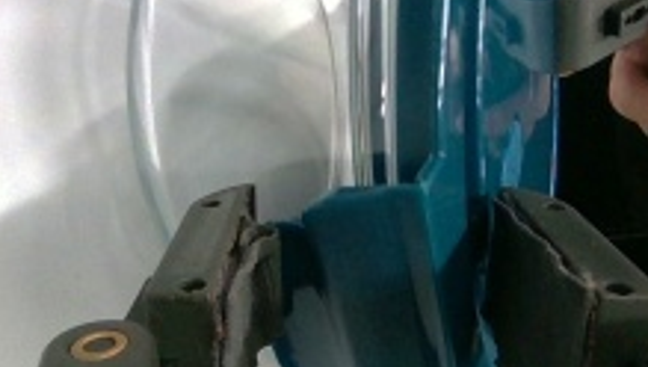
Q1. Give the pixel coordinates of a teal side latch.
A1. <386, 309>

Q2. Checking: how far is the spot at <214, 300> from the spot at <353, 267>? In centimeters, please. Tell me briefly.
A2. Straight line: 2.3 centimetres.

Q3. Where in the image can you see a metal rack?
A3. I don't see a metal rack.

